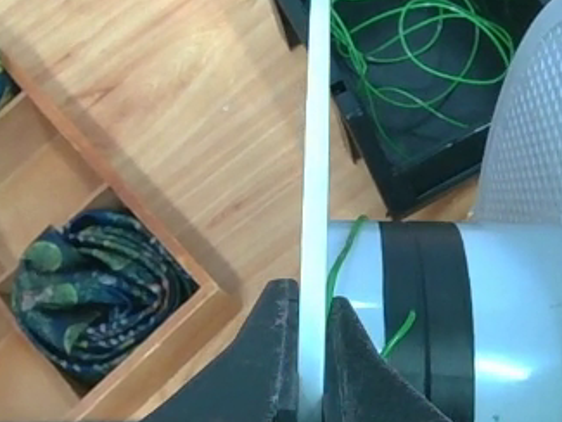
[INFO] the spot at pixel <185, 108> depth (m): 0.474
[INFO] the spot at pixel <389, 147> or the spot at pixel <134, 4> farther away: spot at pixel <134, 4>
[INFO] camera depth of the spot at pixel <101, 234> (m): 0.398
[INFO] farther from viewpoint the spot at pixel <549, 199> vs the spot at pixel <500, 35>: spot at pixel <500, 35>
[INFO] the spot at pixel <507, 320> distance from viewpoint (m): 0.153
